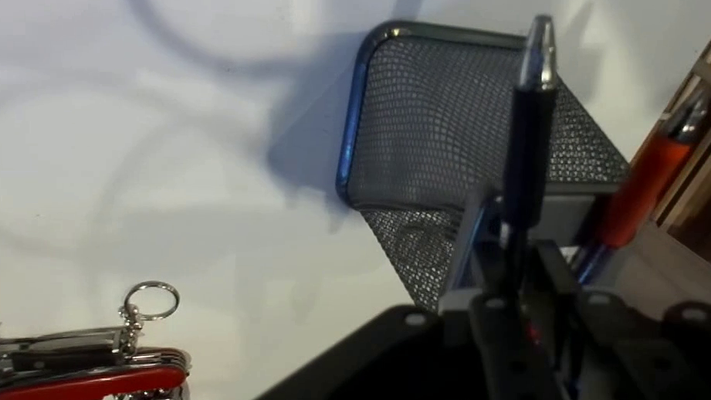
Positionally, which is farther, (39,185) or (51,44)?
(39,185)

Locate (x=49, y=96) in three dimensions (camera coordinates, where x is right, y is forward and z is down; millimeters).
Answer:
(-118, 235, -40)

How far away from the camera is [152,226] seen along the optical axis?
0.280 m

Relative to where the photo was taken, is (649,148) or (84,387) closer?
(649,148)

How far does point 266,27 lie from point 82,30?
0.066m

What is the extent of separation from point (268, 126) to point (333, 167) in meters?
0.039

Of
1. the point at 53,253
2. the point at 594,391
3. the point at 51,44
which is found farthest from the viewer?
the point at 53,253

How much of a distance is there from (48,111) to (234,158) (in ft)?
0.240

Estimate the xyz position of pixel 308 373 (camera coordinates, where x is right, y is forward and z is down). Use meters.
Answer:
(-0.008, 0.104, 0.032)

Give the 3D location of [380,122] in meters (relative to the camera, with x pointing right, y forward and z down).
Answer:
(0.011, 0.248, -0.034)

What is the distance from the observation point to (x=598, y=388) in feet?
0.347

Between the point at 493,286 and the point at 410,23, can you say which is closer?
the point at 493,286

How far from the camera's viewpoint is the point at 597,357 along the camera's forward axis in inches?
4.21

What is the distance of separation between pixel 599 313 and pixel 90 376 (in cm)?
27.7

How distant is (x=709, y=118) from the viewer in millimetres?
1289

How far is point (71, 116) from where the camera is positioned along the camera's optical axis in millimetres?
241

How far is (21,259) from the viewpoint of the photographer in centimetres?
27.5

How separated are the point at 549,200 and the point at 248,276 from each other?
0.186 m

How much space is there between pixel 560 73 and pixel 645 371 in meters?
0.212

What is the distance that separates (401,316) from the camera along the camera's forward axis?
0.119 metres

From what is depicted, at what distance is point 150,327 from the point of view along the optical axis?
0.317 metres

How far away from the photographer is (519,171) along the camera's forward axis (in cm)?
14.3

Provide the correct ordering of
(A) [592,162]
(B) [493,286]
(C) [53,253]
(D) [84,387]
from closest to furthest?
(B) [493,286] < (A) [592,162] < (C) [53,253] < (D) [84,387]
